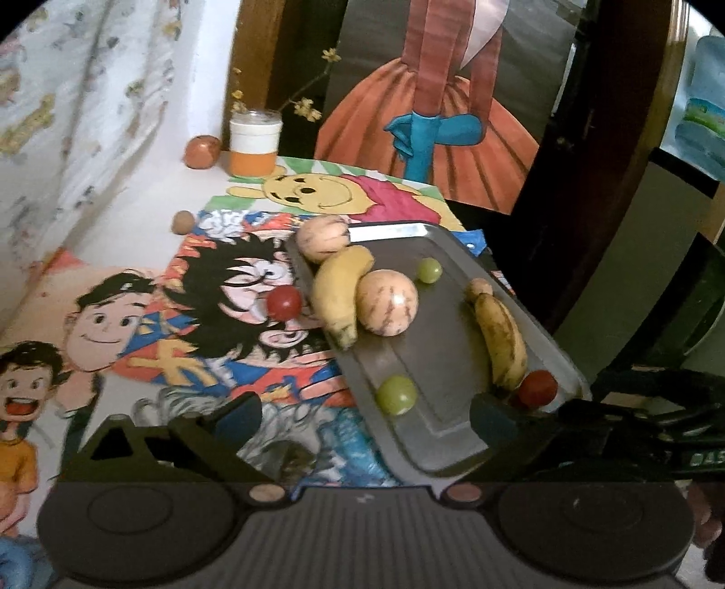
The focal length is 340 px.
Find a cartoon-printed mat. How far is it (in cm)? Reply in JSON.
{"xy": [190, 326], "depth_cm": 23.4}
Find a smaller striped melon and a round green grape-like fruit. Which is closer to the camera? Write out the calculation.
Smaller striped melon: at (323, 237), depth ~ 30.4 cm
Round green grape-like fruit: at (397, 394), depth ~ 21.2 cm
Compare the depths: 21.2 < 30.4
Closer to the camera: round green grape-like fruit
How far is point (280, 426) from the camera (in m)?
0.192
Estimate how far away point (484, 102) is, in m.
0.697
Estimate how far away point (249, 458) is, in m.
0.170
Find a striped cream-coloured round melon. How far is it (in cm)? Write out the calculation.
Pixel: (386, 301)
Edges: (387, 269), (387, 336)
Size in the image = 336 - 269 = 67 px
Physical size ~ 5.2 cm
Distance = focal length * physical size / size in the image = 340 * 5.2 / 67 = 26.4 cm
